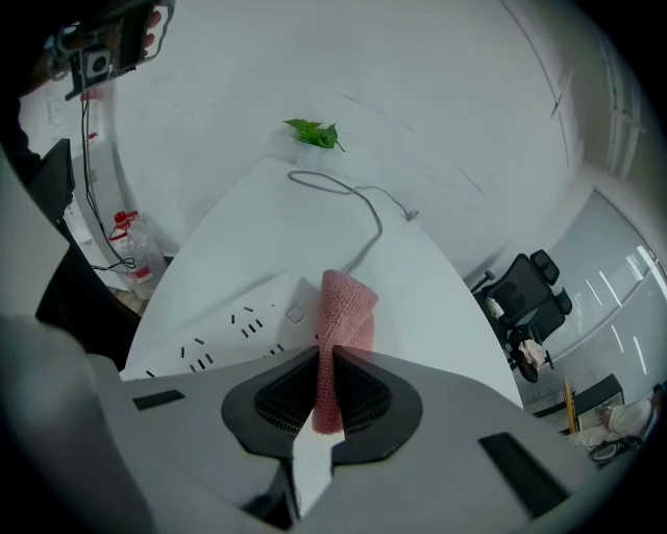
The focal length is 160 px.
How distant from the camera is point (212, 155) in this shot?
0.476m

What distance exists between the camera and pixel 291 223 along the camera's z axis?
10.43 inches

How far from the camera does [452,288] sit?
12.50 inches

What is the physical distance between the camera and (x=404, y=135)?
52.3cm

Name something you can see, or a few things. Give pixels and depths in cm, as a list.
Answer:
- power strip (224, 332): 9.6 cm
- pink cloth (346, 305): 11.8 cm

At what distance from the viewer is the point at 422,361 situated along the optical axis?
167 mm

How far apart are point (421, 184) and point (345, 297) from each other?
0.870 m

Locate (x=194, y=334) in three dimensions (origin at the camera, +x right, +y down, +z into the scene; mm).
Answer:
(-97, 46, 86)

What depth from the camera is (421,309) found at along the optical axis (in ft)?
0.760

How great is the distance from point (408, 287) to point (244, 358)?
25.5cm

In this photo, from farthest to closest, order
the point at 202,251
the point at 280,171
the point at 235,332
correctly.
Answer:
the point at 280,171 > the point at 202,251 > the point at 235,332

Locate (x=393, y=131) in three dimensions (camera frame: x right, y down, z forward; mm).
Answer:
(257, -577, 513)

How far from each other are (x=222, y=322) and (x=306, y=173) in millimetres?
551

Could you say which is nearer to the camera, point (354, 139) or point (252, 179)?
point (252, 179)

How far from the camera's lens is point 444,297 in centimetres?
27.9

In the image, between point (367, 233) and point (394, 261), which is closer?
point (394, 261)

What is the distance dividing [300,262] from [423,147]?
31.63 inches

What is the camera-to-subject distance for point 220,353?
0.086 metres
